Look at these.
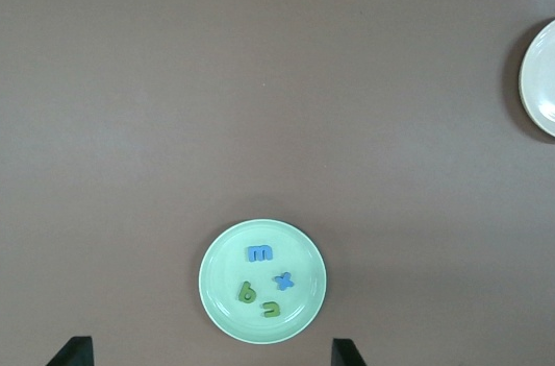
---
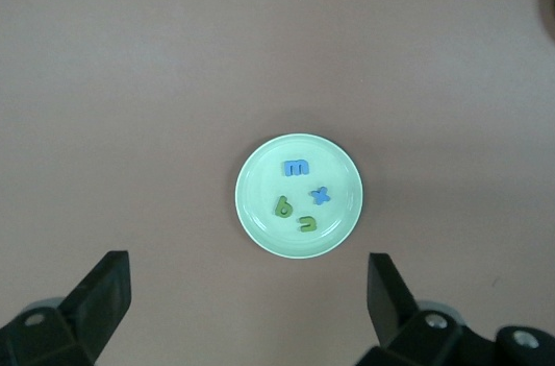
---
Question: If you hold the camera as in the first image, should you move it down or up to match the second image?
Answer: down

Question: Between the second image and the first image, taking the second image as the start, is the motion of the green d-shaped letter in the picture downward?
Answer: yes

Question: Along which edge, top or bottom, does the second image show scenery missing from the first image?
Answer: bottom

